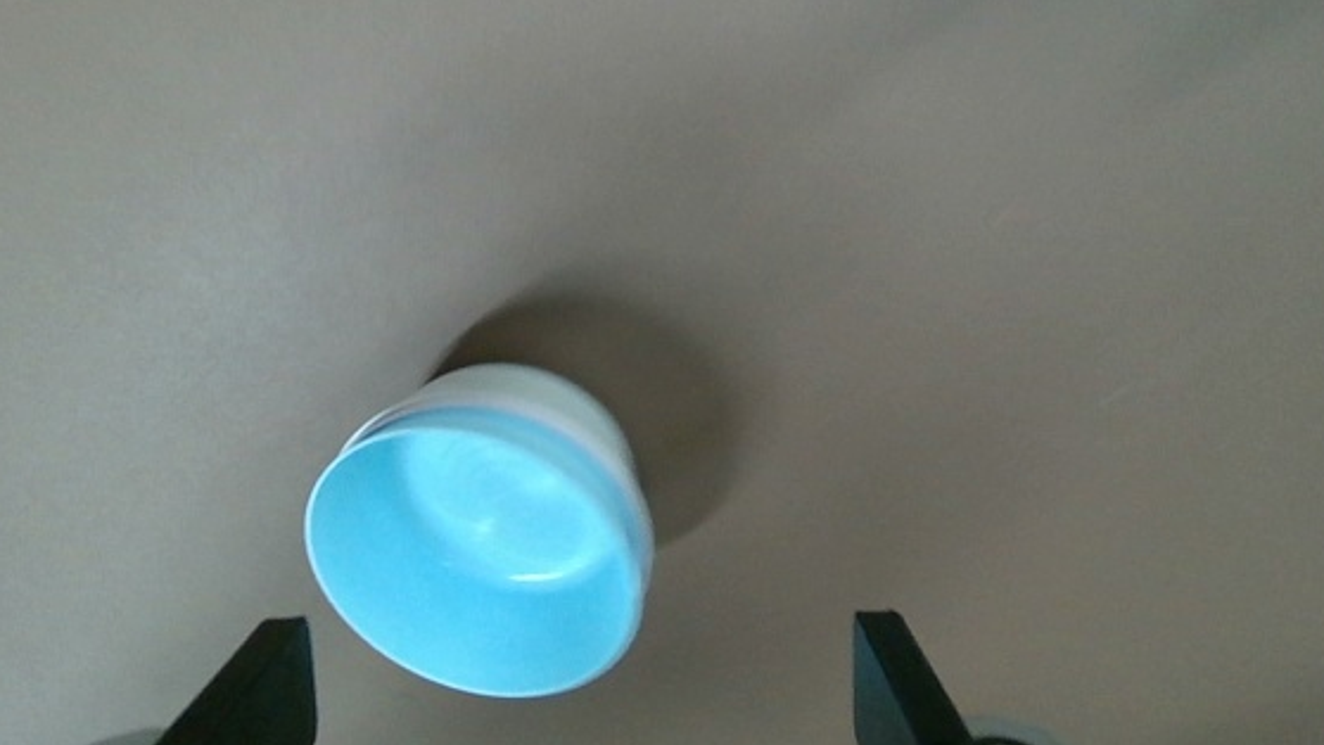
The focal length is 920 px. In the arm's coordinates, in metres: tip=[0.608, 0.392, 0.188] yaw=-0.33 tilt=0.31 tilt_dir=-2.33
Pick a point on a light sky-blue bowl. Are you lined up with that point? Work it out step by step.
Light sky-blue bowl: at (482, 563)
Where the gripper would land: (675, 266)
Error right in the image ≈ -0.066 m
Error up in the image ≈ -0.103 m
Image right, in the arm's axes = (cos(yaw), sin(yaw)) = (cos(-0.33), sin(-0.33)) = (0.946, -0.324)
Image up, in the arm's axes = (-sin(yaw), cos(yaw)) = (0.324, 0.946)
Move = error right × image right + error up × image up = -0.066 × (0.946, -0.324) + (-0.103) × (0.324, 0.946) = (-0.096, -0.076) m
Goal = tip + move = (0.608, 0.392) + (-0.096, -0.076) = (0.512, 0.316) m
Distance to move = √((-0.096)² + (-0.076)²) = 0.122 m
Lined up (within 0.02 m)? 0.122 ≥ 0.02, so no
